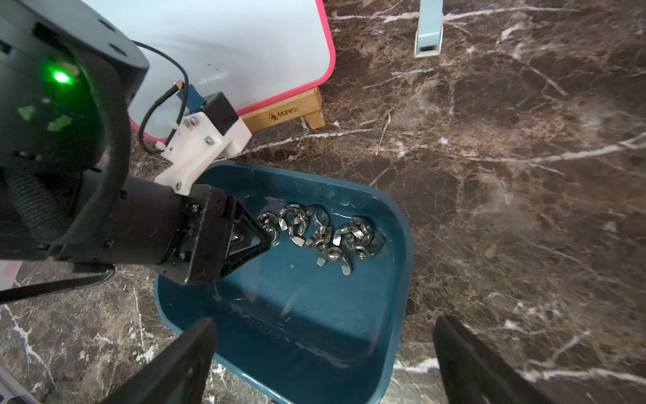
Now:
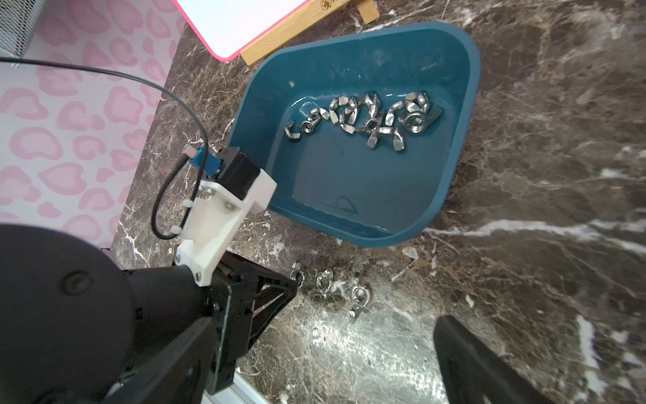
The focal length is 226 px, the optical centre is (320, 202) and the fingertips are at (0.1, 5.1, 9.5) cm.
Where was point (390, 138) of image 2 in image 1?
[337, 262]
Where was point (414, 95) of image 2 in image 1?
[358, 221]
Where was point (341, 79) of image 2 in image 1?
[290, 192]
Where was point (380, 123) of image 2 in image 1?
[328, 242]
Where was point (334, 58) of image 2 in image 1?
[283, 181]
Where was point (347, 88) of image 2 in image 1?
[295, 197]
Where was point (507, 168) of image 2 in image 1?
[437, 306]
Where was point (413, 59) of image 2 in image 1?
[357, 201]
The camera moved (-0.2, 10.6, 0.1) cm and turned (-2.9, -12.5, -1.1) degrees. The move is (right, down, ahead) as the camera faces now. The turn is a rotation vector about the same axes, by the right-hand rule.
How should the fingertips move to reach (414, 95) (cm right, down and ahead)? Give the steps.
Match in image 1: (358, 221)
Lens distortion: small, but non-square pixels can throw off triangulation
Depth by eye ≈ 22.4 cm
Right of the camera ≈ 9.3 cm
Down from the camera ≈ -9.9 cm
From the fingertips = (right, down, depth) - fingertips = (9.3, -9.9, 22.4) - (0.1, 5.1, 9.5) = (9.2, -15.0, 12.9) cm
Between the fingers? no
